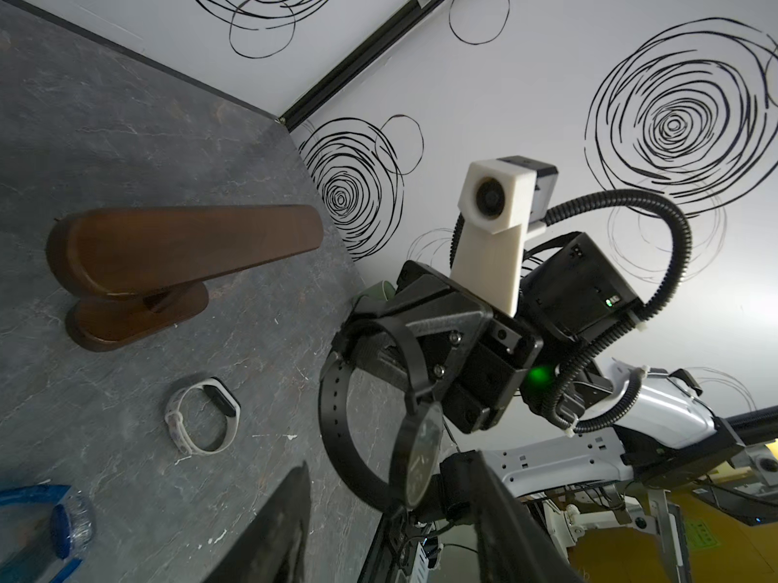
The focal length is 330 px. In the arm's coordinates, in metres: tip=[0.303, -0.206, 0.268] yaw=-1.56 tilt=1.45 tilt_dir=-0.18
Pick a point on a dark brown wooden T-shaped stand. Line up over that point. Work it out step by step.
Dark brown wooden T-shaped stand: at (134, 260)
Where the gripper would land: below the image
Offset right in the image ≈ -0.079 m
Offset up in the image ≈ 0.105 m
Image right, in the arm's axes = (cos(yaw), sin(yaw)) = (cos(-1.56), sin(-1.56)) = (0.011, -1.000)
Image up, in the arm's axes = (-sin(yaw), cos(yaw)) = (1.000, 0.011)
Move = offset right · image right + offset up · image up = -0.079 · (0.011, -1.000) + 0.105 · (1.000, 0.011) = (0.104, 0.080) m
Target = tip + move = (0.303, -0.206) + (0.104, 0.080) = (0.407, -0.126) m
Distance to move = √(0.104² + 0.080²) = 0.131 m
Lined up before moving (within 0.02 m)? 0.131 ≥ 0.02, so no
